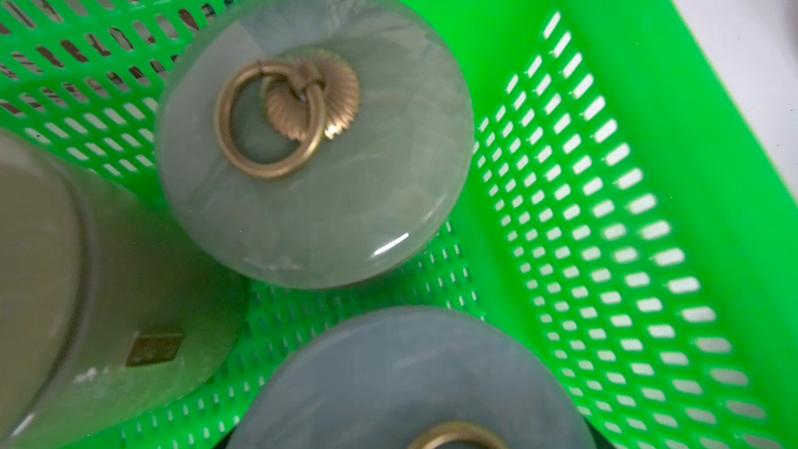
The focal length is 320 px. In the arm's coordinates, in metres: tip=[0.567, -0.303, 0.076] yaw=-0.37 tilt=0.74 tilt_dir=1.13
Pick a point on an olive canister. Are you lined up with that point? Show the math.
Olive canister: at (31, 278)
Where the gripper would land if lowered straight down: (413, 419)
Error right in the picture ≈ -0.079 m
Error up in the picture ≈ 0.033 m
Picture right, in the arm's axes = (cos(yaw), sin(yaw)) = (cos(-0.37), sin(-0.37)) = (0.932, -0.362)
Picture up, in the arm's axes = (-sin(yaw), cos(yaw)) = (0.362, 0.932)
Move = error right × picture right + error up × picture up = -0.079 × (0.932, -0.362) + 0.033 × (0.362, 0.932) = (-0.062, 0.059) m
Goal = tip + move = (0.567, -0.303) + (-0.062, 0.059) = (0.505, -0.244) m
Length of the move = √((-0.062)² + 0.059²) = 0.086 m
Lined up (within 0.02 m)? 0.086 ≥ 0.02, so no
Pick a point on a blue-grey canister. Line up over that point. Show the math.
Blue-grey canister: at (357, 403)
Where the gripper would land if lowered straight down: (413, 419)
Error right in the picture ≈ -0.013 m
Error up in the picture ≈ 0.011 m
Picture right, in the arm's axes = (cos(yaw), sin(yaw)) = (cos(-0.37), sin(-0.37)) = (0.932, -0.362)
Picture up, in the arm's axes = (-sin(yaw), cos(yaw)) = (0.362, 0.932)
Move = error right × picture right + error up × picture up = -0.013 × (0.932, -0.362) + 0.011 × (0.362, 0.932) = (-0.008, 0.015) m
Goal = tip + move = (0.567, -0.303) + (-0.008, 0.015) = (0.559, -0.288) m
Length of the move = √((-0.008)² + 0.015²) = 0.017 m
Lined up before moving (within 0.02 m)? 0.017 < 0.02, so yes
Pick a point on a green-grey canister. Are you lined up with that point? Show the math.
Green-grey canister: at (357, 194)
Where the gripper would land if lowered straight down: (413, 419)
Error right in the picture ≈ -0.014 m
Error up in the picture ≈ 0.050 m
Picture right, in the arm's axes = (cos(yaw), sin(yaw)) = (cos(-0.37), sin(-0.37)) = (0.932, -0.362)
Picture up, in the arm's axes = (-sin(yaw), cos(yaw)) = (0.362, 0.932)
Move = error right × picture right + error up × picture up = -0.014 × (0.932, -0.362) + 0.050 × (0.362, 0.932) = (0.005, 0.052) m
Goal = tip + move = (0.567, -0.303) + (0.005, 0.052) = (0.572, -0.251) m
Length of the move = √(0.005² + 0.052²) = 0.052 m
Lined up (within 0.02 m)? 0.052 ≥ 0.02, so no
